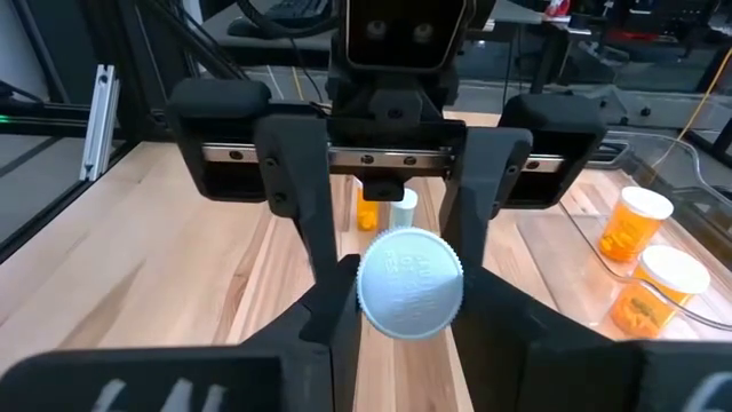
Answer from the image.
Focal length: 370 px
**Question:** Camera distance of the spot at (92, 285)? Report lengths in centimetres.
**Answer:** About 32 centimetres from the camera.

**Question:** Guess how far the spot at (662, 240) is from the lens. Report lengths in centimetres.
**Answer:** Roughly 42 centimetres.

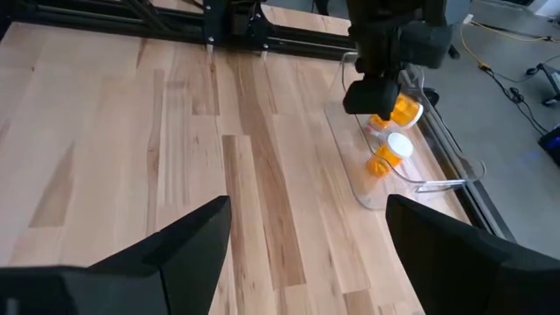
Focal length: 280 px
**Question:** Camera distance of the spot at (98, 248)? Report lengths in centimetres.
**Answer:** About 31 centimetres from the camera.

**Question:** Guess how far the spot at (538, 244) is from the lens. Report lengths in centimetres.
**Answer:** Roughly 172 centimetres.

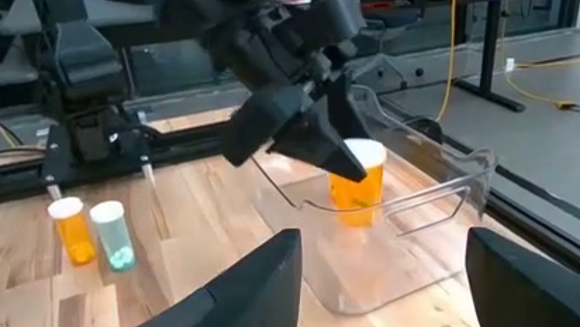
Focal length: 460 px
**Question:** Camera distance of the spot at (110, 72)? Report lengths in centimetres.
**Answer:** About 57 centimetres from the camera.

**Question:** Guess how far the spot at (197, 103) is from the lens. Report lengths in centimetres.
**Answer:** Roughly 335 centimetres.

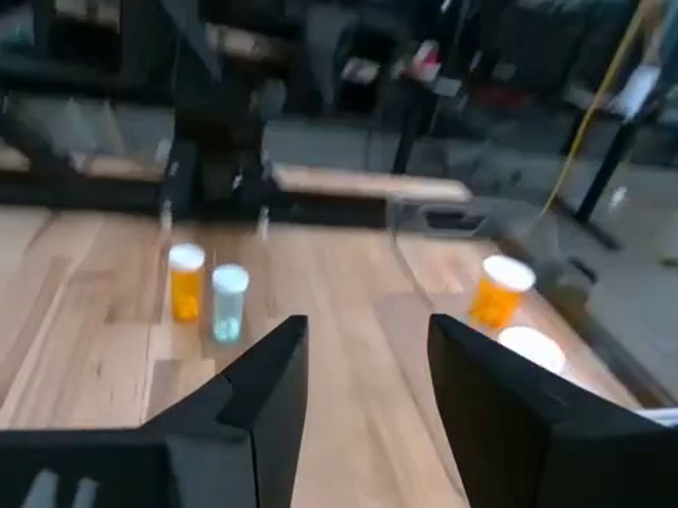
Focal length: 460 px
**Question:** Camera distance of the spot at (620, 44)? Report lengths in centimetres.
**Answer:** About 225 centimetres from the camera.

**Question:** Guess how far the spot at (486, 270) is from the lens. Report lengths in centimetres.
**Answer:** Roughly 42 centimetres.

